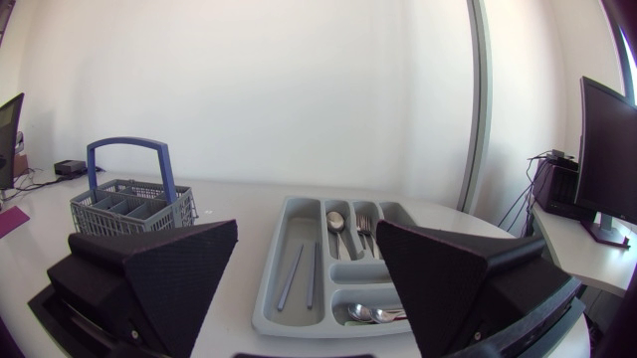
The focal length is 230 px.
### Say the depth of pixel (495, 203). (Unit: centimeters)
85.1 centimetres.

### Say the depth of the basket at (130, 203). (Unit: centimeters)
29.1 centimetres.

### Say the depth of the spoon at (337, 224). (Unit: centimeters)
48.6 centimetres.

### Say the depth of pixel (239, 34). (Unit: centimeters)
69.4 centimetres.

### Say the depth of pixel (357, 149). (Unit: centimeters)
80.3 centimetres.

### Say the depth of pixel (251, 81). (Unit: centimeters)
73.9 centimetres.

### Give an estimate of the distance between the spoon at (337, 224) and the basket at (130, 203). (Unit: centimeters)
41.7 centimetres.

